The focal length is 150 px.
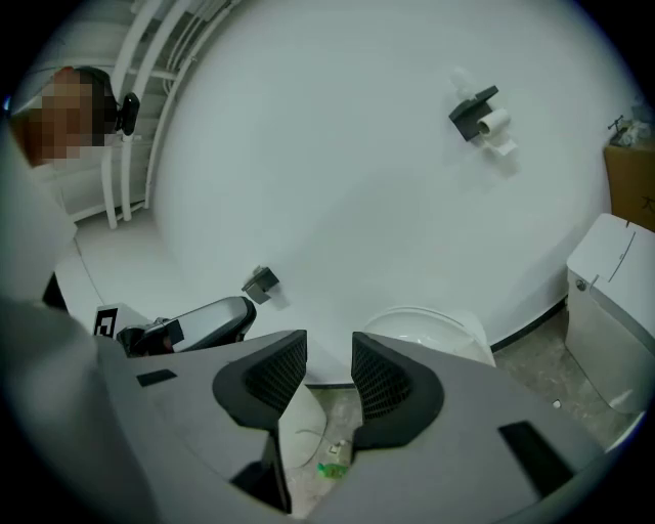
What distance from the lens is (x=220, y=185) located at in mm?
676

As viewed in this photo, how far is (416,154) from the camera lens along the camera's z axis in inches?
15.49

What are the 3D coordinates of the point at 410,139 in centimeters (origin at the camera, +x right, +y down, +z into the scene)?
(25.8, -36.7, 38.0)

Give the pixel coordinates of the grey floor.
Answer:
(335, 415)

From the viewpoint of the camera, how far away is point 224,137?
55.9 cm

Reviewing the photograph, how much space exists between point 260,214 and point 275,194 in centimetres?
12.7

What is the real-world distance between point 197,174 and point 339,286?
1.050 m

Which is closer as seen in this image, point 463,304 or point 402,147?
point 402,147

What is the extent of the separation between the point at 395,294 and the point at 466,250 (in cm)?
31.9

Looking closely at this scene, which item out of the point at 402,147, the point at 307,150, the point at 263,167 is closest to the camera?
the point at 402,147

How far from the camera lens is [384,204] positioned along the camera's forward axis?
0.491 m

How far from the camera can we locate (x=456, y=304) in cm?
52.4

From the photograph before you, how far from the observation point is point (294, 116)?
1.469 feet

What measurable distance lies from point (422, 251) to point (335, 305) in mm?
454

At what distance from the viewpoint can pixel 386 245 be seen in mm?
542

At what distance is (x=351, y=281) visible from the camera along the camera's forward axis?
2.127 feet

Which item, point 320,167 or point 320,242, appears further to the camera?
point 320,242

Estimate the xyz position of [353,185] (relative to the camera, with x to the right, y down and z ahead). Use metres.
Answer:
(0.087, -0.245, 0.498)
